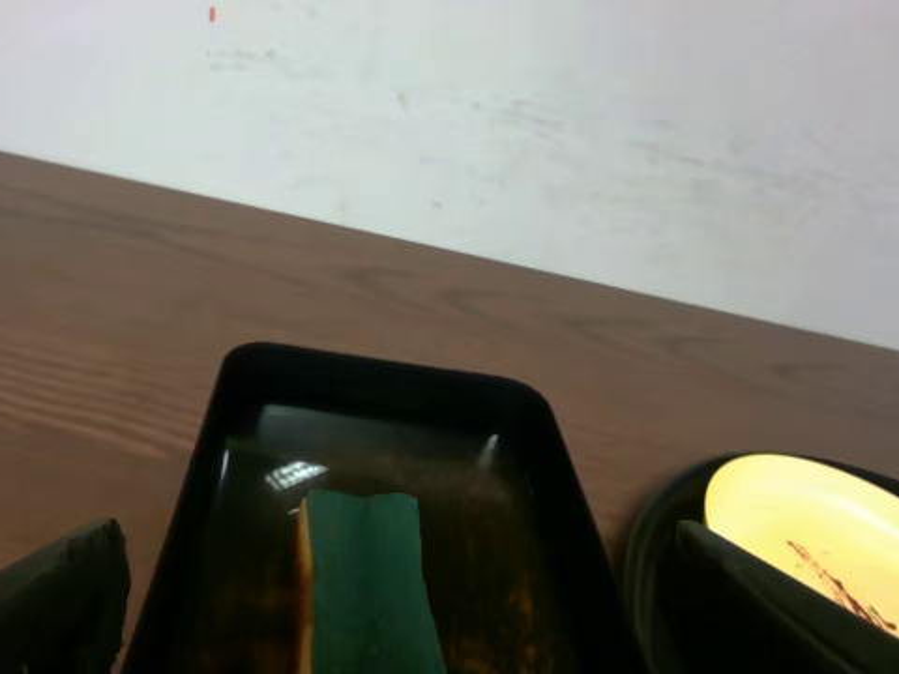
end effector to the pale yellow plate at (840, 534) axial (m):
0.20
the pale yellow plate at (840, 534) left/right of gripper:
right
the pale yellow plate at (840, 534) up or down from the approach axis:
down
